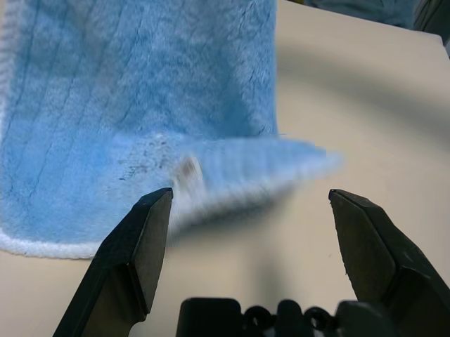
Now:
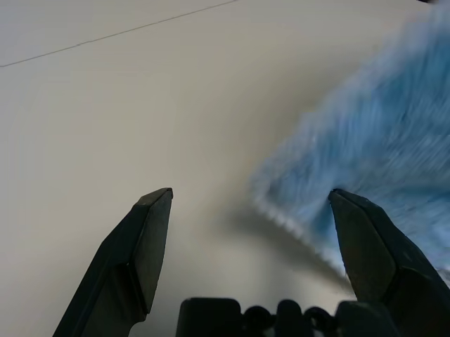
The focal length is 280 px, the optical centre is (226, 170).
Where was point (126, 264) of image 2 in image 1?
on the gripper
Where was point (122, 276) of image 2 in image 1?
on the gripper
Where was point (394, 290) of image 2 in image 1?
on the gripper
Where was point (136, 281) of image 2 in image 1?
on the gripper
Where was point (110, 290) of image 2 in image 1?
on the gripper
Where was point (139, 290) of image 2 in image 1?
on the gripper
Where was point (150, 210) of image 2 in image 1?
on the gripper
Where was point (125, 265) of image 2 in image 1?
on the gripper
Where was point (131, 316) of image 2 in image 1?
on the gripper
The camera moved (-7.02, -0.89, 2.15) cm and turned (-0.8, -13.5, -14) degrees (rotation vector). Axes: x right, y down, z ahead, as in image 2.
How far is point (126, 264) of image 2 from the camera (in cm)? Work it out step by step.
Same point in image 1: it moves with the camera, so can't triangulate
Depth ≈ 7.2 cm
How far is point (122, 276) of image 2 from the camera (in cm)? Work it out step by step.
Same point in image 1: it moves with the camera, so can't triangulate
Depth ≈ 7.3 cm
